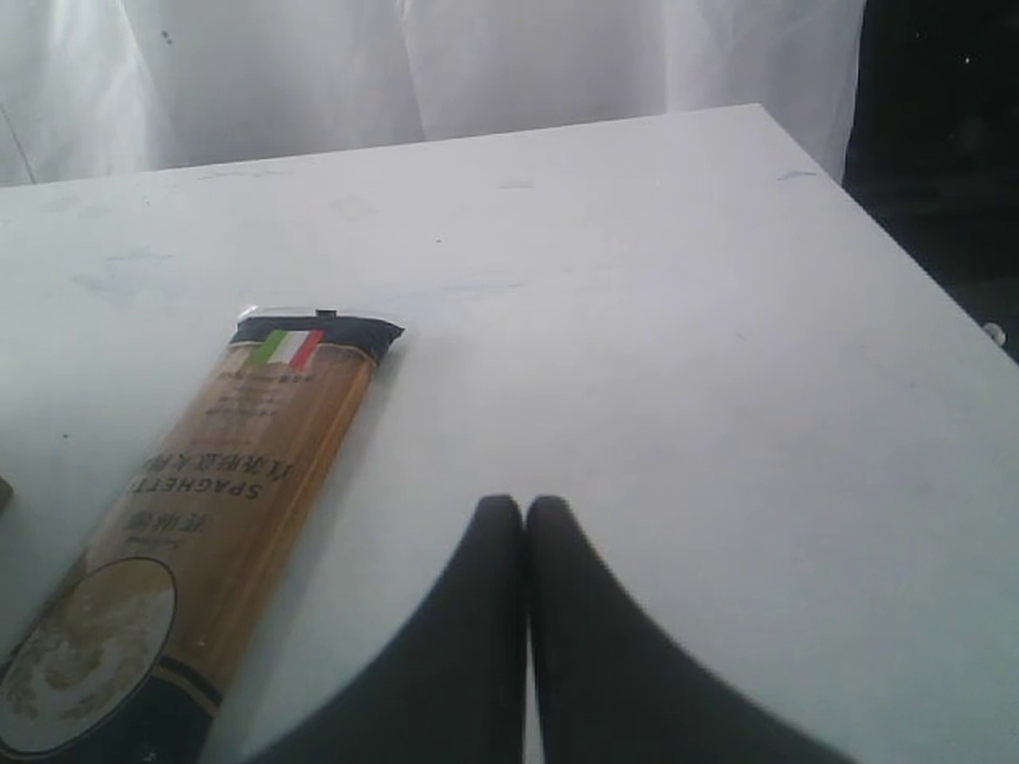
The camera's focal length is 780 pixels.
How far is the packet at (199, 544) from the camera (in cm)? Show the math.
Real size ≈ 7.5 cm
Opposite edges: (116, 504), (274, 580)
Size in the image = √((274 - 116)² + (580 - 504)²) = 175 px
Depth = focal length · real size / size in the image = 780 · 7.5 / 175 = 33.4 cm
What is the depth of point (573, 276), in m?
0.50
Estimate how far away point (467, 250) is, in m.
0.54
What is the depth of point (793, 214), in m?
0.55
